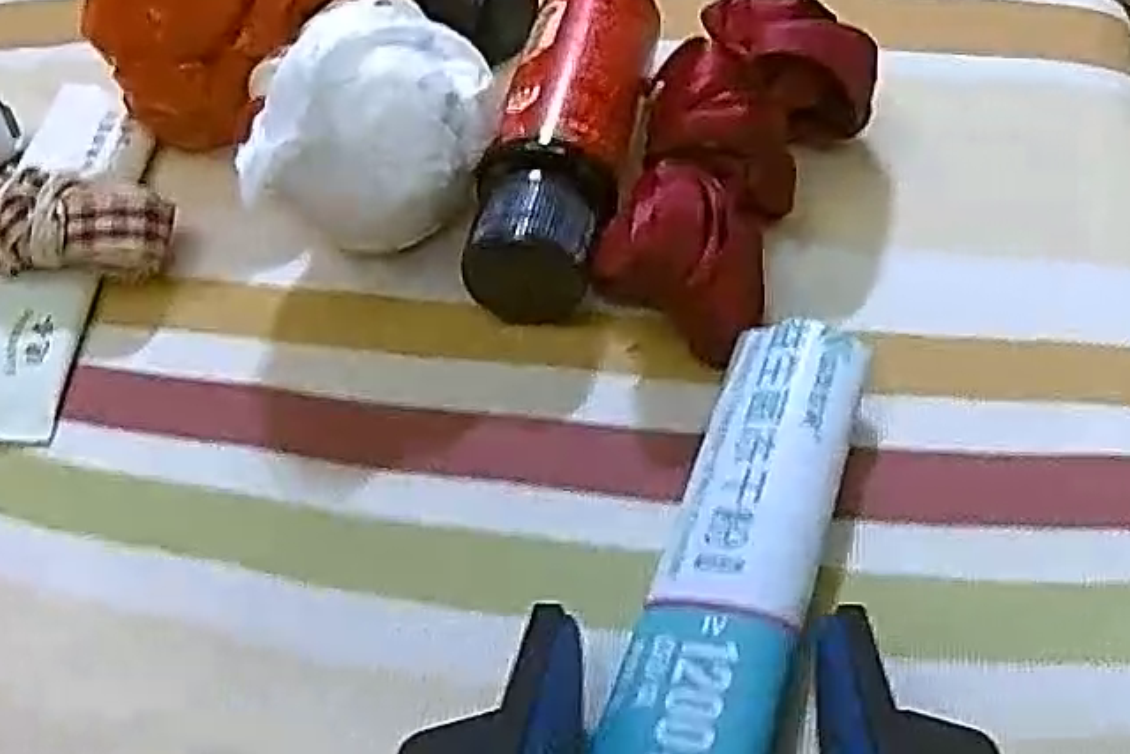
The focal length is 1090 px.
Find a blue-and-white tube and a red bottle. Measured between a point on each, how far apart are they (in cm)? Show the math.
Blue-and-white tube: at (682, 742), depth ~ 11.2 cm
Red bottle: at (574, 89), depth ~ 17.4 cm
Difference across the image ~ 8.8 cm
Depth difference = 17.4 - 11.2 = 6.2 cm
Distance = sqrt(difference across the image**2 + depth difference**2) = sqrt(8.8**2 + 6.2**2) = 10.8 cm
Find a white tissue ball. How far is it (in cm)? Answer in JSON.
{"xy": [368, 136], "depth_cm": 14.9}
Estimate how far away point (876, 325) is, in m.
0.165
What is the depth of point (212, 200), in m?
0.192
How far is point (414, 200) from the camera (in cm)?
15.6
